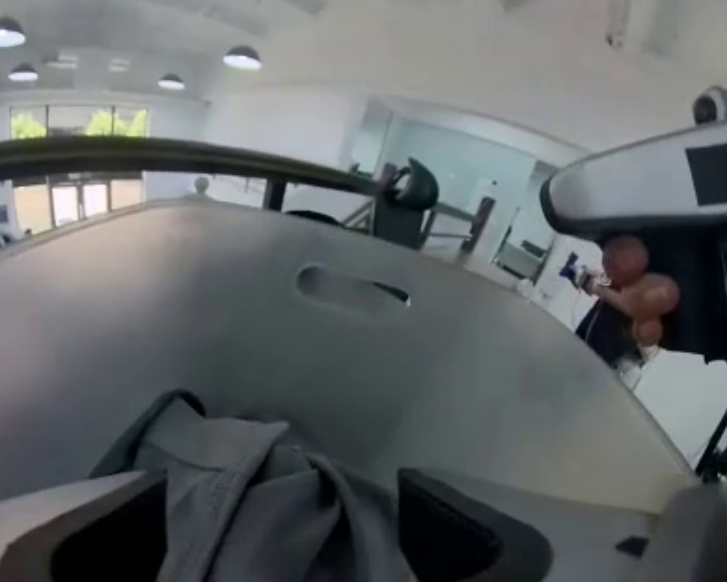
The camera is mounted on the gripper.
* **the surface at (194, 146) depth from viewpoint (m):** 0.59
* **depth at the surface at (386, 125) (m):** 5.20
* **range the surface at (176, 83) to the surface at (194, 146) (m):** 6.47
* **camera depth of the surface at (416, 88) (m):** 3.60
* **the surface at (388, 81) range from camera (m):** 3.74
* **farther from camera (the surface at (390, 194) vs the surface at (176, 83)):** surface at (176, 83)
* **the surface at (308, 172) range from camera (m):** 0.93
